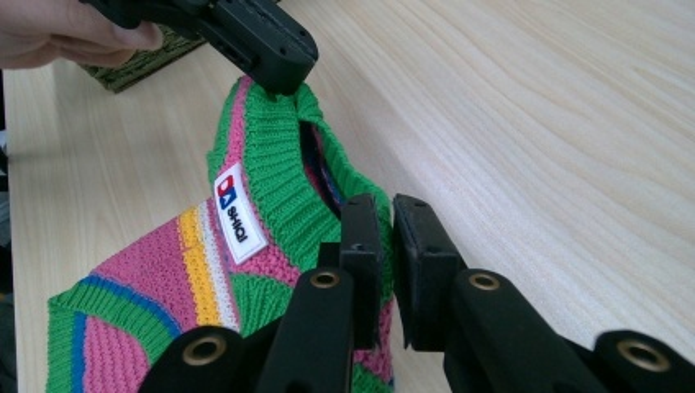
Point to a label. (233,212)
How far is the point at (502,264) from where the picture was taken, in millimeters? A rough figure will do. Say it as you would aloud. one hundred eighty-four millimetres
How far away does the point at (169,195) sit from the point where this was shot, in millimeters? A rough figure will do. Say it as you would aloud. two hundred fifty-five millimetres
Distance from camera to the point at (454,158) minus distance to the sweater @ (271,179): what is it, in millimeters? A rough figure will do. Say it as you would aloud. eighty-three millimetres
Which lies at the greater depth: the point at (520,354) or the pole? not in the image
